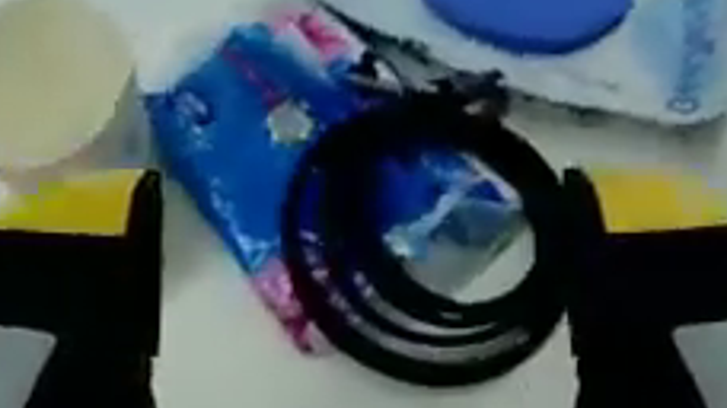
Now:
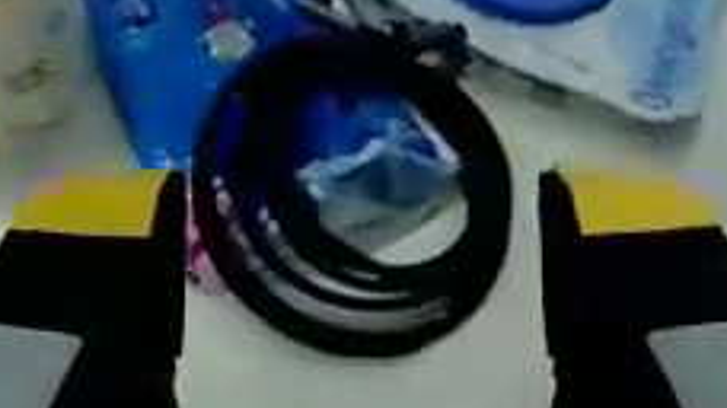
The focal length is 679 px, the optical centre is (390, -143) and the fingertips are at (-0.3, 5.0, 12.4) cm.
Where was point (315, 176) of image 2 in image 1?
[399, 238]
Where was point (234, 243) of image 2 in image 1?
[335, 308]
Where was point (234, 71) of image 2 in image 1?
[302, 152]
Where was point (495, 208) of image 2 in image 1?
[558, 234]
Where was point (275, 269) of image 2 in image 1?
[371, 320]
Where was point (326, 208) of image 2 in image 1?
[412, 263]
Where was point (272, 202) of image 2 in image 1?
[365, 266]
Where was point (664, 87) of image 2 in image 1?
[690, 92]
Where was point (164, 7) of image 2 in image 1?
[221, 103]
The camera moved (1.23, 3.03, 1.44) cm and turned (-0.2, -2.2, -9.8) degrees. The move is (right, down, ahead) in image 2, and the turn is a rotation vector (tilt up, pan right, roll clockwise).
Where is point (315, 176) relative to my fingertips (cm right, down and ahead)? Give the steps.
Same point in image 1: (399, 238)
Lens distortion: too large to triangulate
Depth by eye: about 19.4 cm
Right of the camera: about -2.3 cm
Down from the camera: about 10.0 cm
From the fingertips = (right, down, depth) - fingertips = (-2.3, 10.0, 19.4) - (-0.3, 5.0, 12.4) = (-2.0, 5.0, 7.0) cm
Would closing now pinch that exact spot? no
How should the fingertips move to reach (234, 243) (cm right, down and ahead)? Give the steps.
Same point in image 1: (335, 308)
Lens distortion: significant, but it mostly cancels in the depth
Without the rotation = (335, 308) rotated by (0.2, 2.2, 9.8) degrees = (286, 289)
Disparity in x = 286 - 234 = 52 px
Pixels from centre = 286 - 390 = -104 px
Depth = (focal length * move right - pixels from centre * move ahead) / disparity = (679 * 1.23 - (-104) * 1.44) / 52 = (835.17 - (-149.76)) / 52 = 984.93 / 52 = 18.9 cm
Right of the camera: about -5.0 cm
Down from the camera: about 12.5 cm
From the fingertips = (right, down, depth) - fingertips = (-5.0, 12.5, 18.9) - (-0.3, 5.0, 12.4) = (-4.7, 7.5, 6.5) cm
Would closing now pinch that exact spot? no
